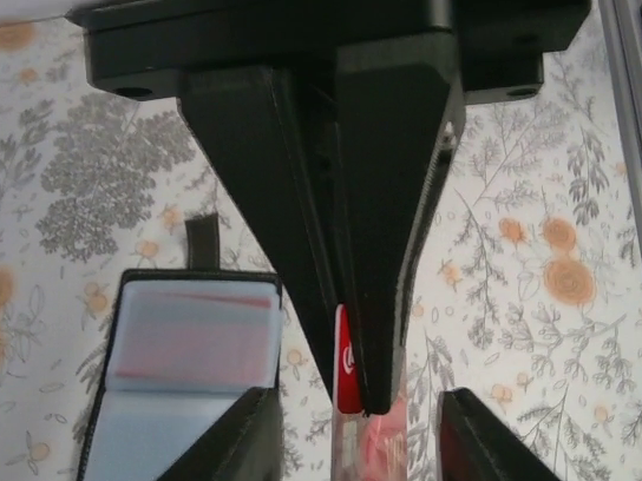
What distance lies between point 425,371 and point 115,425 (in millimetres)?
186

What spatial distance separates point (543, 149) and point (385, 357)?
0.385m

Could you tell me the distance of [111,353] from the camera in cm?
31.1

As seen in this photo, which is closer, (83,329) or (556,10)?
(556,10)

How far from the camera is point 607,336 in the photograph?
13.77 inches

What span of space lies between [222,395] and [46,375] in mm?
105

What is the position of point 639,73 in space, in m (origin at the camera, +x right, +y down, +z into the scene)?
(0.321, -0.168, 0.489)

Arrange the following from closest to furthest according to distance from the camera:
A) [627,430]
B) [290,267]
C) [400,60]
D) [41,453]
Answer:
[400,60]
[290,267]
[41,453]
[627,430]

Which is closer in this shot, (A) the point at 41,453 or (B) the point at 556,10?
(B) the point at 556,10

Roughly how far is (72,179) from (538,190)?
1.178 feet

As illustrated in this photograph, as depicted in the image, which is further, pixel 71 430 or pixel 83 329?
pixel 83 329

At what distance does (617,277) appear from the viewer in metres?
0.375

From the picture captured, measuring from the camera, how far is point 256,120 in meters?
0.093

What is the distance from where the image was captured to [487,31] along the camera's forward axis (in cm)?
9.8

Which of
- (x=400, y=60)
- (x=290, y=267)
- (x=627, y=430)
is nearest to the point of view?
(x=400, y=60)

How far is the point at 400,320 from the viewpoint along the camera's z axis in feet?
0.358

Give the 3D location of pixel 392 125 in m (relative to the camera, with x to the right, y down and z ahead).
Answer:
(0.012, -0.020, 0.087)

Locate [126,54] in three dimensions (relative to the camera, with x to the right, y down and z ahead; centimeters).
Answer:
(-3.6, -3.4, 9.6)

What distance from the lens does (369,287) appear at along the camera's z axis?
10.1 cm

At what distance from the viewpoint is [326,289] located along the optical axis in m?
0.104

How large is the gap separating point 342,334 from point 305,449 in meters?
0.220

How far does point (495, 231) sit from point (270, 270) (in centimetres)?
17.3

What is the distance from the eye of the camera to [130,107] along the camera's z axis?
41.4cm
